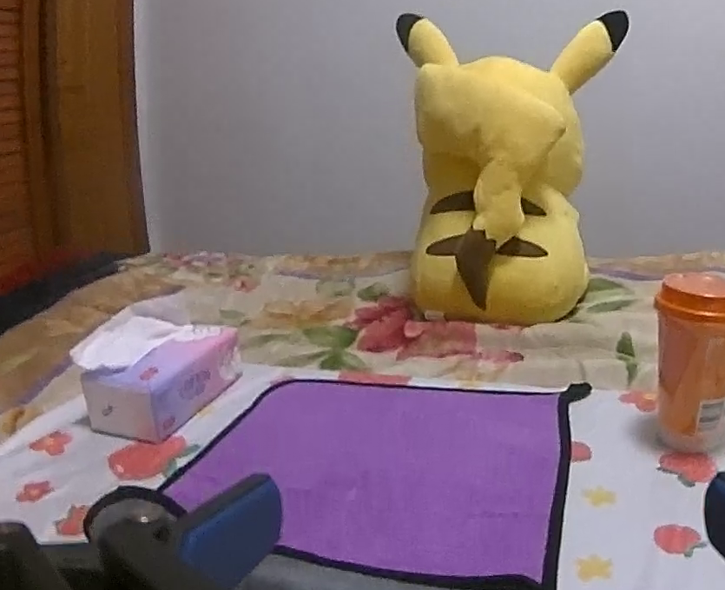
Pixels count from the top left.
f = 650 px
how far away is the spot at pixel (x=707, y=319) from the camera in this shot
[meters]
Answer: 0.414 meters.
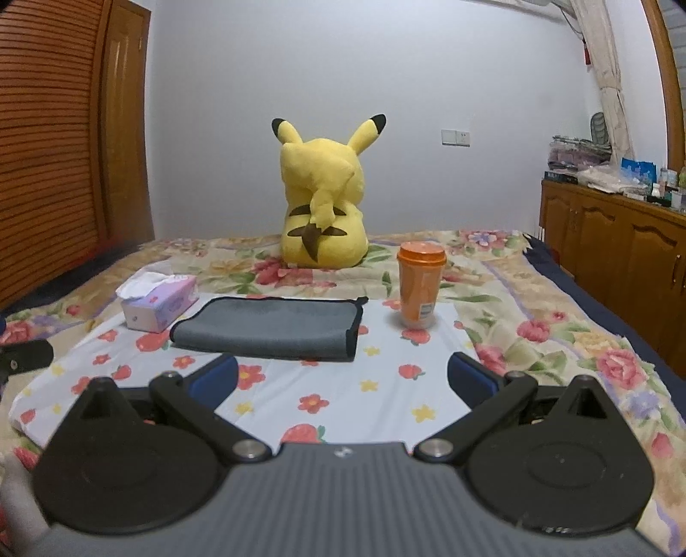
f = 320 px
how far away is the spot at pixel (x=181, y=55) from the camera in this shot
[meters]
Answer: 1.457 meters.
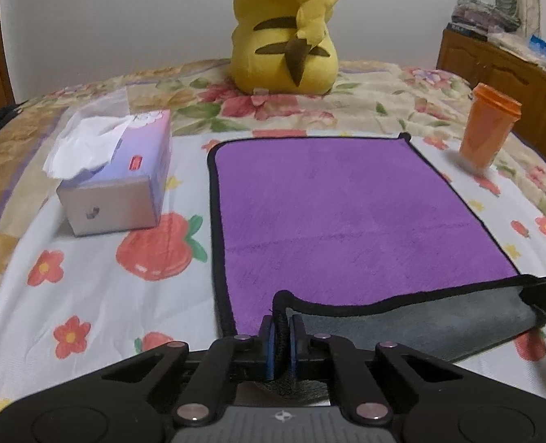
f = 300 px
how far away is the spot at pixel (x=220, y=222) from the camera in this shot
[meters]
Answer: 0.263 meters.
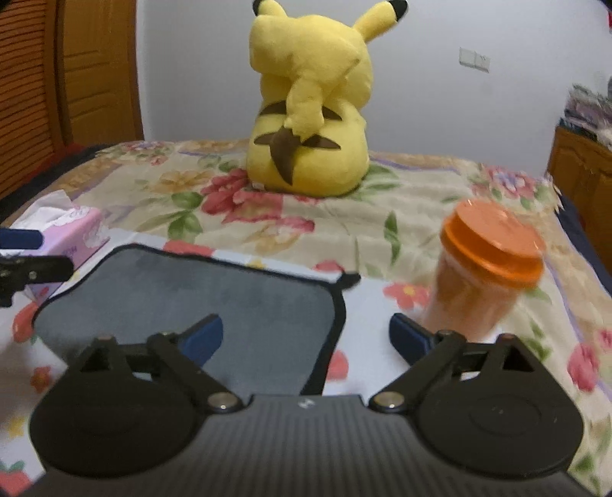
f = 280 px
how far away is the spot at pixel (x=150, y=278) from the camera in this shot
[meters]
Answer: 0.277 meters.
